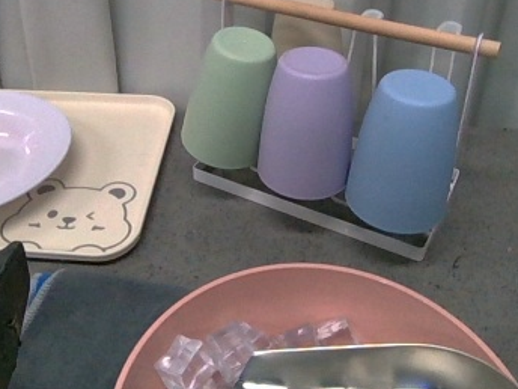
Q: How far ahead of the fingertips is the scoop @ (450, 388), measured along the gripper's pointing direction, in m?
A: approximately 0.108 m
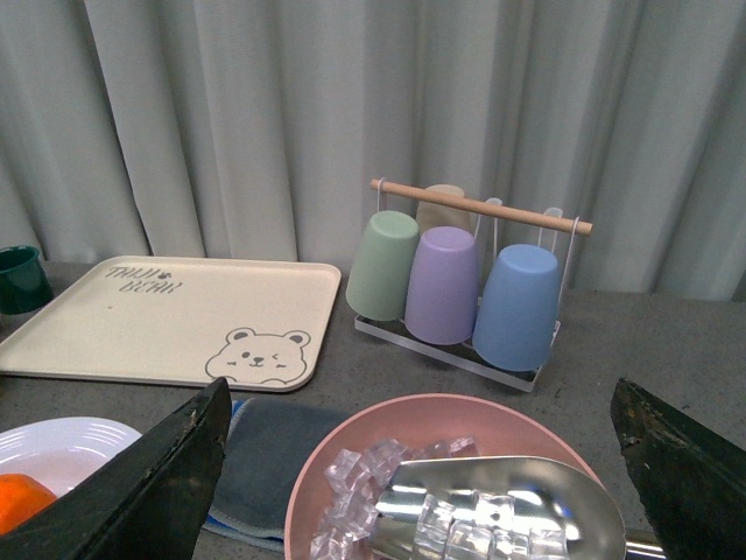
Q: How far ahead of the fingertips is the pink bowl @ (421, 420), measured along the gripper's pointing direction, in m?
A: approximately 0.185 m
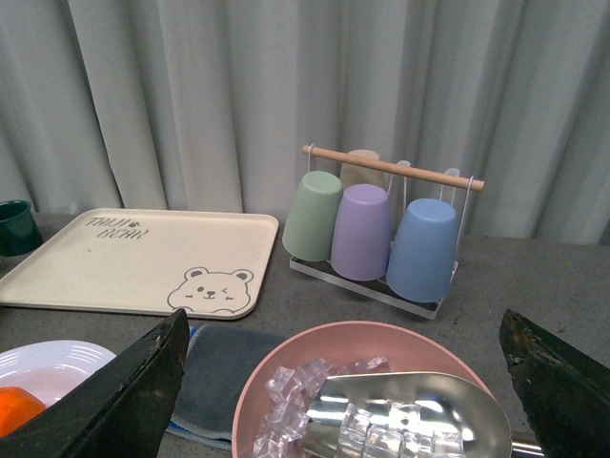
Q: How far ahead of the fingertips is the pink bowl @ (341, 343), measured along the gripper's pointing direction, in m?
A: approximately 0.185 m
